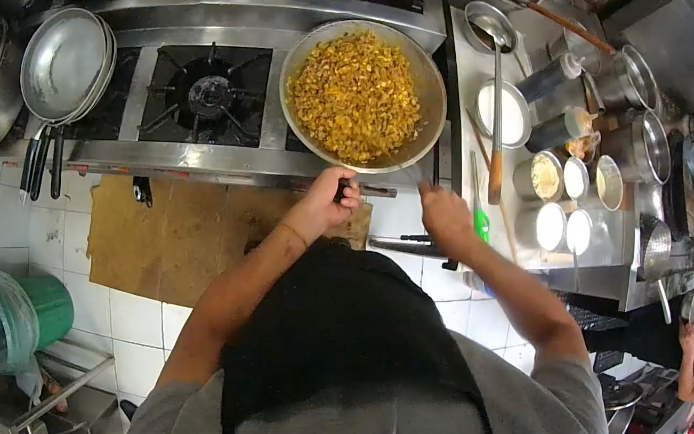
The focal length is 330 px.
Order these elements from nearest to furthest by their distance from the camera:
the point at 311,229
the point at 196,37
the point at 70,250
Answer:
the point at 311,229 < the point at 196,37 < the point at 70,250

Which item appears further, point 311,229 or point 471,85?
point 471,85

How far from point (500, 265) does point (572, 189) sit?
1.417 feet

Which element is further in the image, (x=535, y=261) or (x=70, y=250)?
(x=70, y=250)

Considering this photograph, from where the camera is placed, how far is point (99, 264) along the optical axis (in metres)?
1.106

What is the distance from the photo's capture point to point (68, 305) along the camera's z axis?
1046 mm

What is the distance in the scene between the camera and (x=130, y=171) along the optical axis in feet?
2.341

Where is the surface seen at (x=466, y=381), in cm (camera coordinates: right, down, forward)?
(10.6, 14.5, 25.0)

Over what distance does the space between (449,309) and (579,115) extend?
1165mm

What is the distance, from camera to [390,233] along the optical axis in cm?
141.5

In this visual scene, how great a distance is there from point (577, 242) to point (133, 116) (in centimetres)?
110.7

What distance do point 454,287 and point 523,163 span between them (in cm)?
91.1

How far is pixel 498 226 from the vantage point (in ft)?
2.368

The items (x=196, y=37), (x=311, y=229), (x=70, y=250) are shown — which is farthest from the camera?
(x=70, y=250)

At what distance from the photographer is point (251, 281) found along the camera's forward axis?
1.417ft

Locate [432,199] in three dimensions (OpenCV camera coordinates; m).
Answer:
(0.137, -0.027, 0.515)

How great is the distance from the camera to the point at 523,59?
75.8 cm

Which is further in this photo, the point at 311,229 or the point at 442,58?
the point at 442,58

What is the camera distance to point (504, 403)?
0.722ft

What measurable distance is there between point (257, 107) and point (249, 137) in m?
0.076

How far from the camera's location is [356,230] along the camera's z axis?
1394 mm

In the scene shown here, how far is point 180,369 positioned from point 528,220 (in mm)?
780

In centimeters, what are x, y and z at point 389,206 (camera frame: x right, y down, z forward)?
(18.9, -4.4, 144.9)
